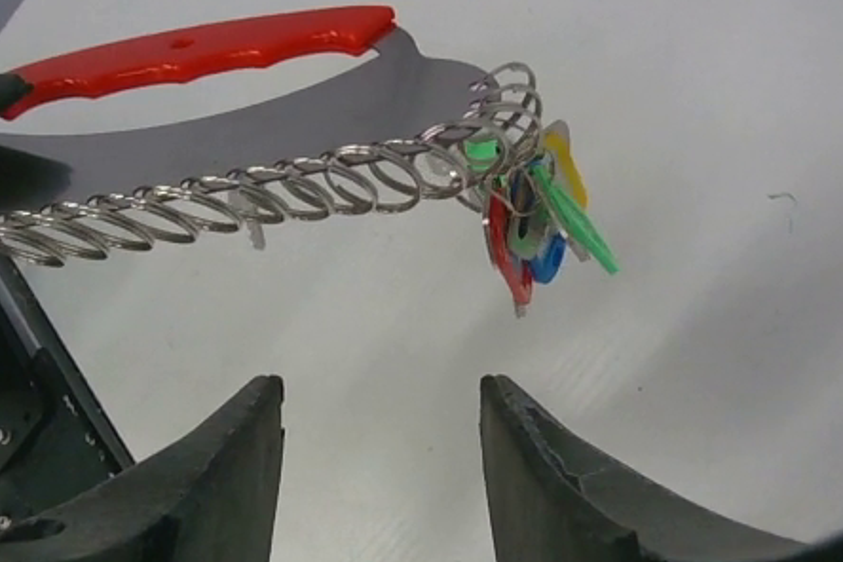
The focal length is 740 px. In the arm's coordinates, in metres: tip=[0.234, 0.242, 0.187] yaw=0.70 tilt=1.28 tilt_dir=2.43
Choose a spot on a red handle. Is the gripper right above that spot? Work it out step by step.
Red handle: at (177, 56)
Where the gripper would land: (590, 480)
Error right in the picture ≈ -0.054 m
Error up in the picture ≈ 0.093 m
Picture right, in the arm's axes = (cos(yaw), sin(yaw)) = (cos(0.70), sin(0.70)) = (0.765, 0.644)
Picture up, in the arm's axes = (-sin(yaw), cos(yaw)) = (-0.644, 0.765)
Move = error right × picture right + error up × picture up = -0.054 × (0.765, 0.644) + 0.093 × (-0.644, 0.765) = (-0.101, 0.036) m
New position = tip + move = (0.234, 0.242) + (-0.101, 0.036) = (0.133, 0.278) m
Length of the move = √((-0.101)² + 0.036²) = 0.107 m
Lined up (within 0.02 m)? 0.107 ≥ 0.02, so no
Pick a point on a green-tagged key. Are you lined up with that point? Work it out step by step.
Green-tagged key: at (574, 224)
Where the gripper would land: (590, 480)
Error right in the picture ≈ 0.033 m, ignoring height (the point only appears left of the landing spot because of the viewpoint)
Error up in the picture ≈ 0.045 m
Picture right, in the arm's axes = (cos(yaw), sin(yaw)) = (cos(0.70), sin(0.70)) = (0.765, 0.644)
Picture up, in the arm's axes = (-sin(yaw), cos(yaw)) = (-0.644, 0.765)
Move = error right × picture right + error up × picture up = 0.033 × (0.765, 0.644) + 0.045 × (-0.644, 0.765) = (-0.004, 0.056) m
New position = tip + move = (0.234, 0.242) + (-0.004, 0.056) = (0.230, 0.298) m
Length of the move = √((-0.004)² + 0.056²) = 0.056 m
Lined up (within 0.02 m)? 0.056 ≥ 0.02, so no
